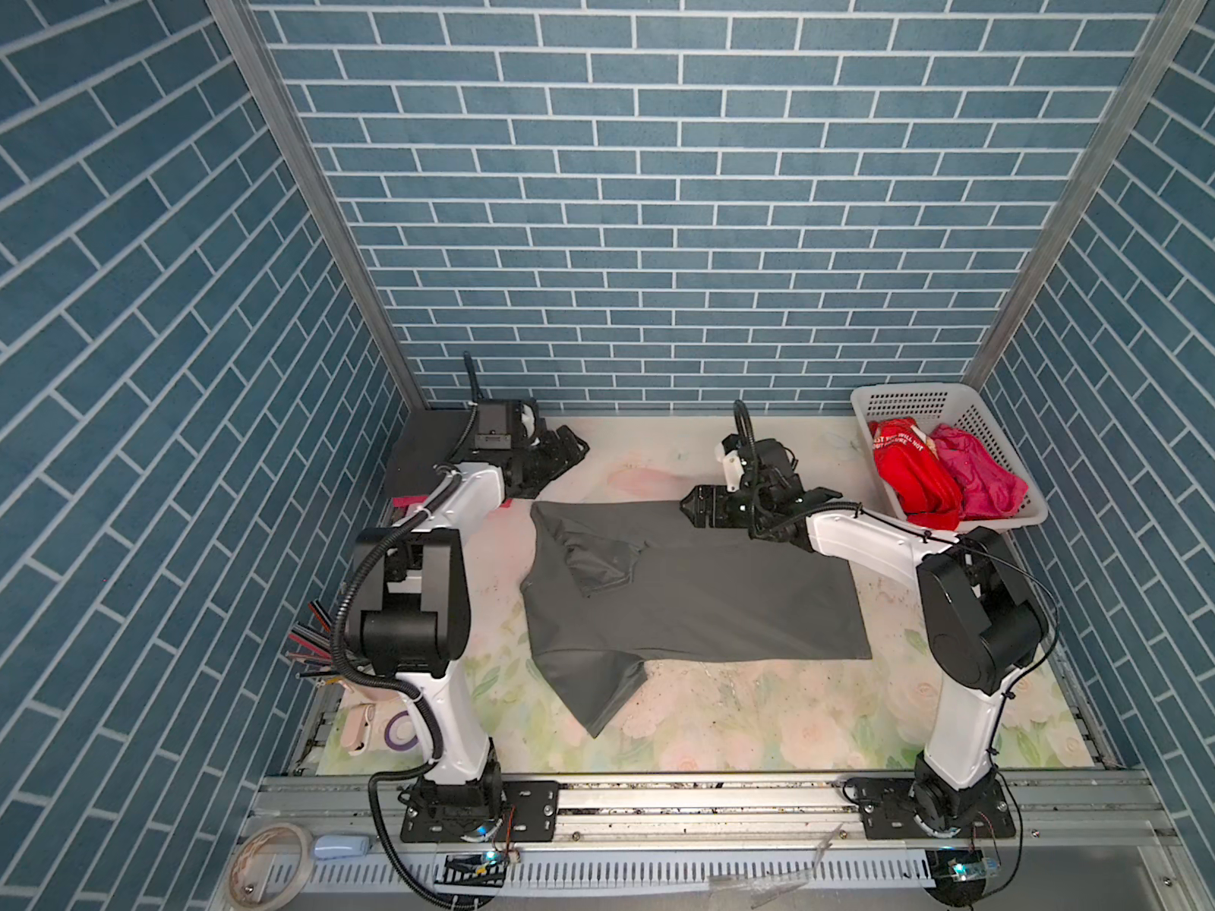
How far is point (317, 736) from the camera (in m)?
0.836
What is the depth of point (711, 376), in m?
1.190
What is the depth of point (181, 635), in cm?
65.0
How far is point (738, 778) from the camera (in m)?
0.794
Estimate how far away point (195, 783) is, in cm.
66.3
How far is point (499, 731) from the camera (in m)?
0.821
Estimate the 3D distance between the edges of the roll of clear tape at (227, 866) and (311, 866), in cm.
10.5
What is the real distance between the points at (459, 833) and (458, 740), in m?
0.181
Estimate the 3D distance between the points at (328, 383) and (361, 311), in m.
0.177
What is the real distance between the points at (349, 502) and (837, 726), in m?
0.890
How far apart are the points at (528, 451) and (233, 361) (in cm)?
38.8
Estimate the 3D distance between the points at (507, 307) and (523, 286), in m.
0.058
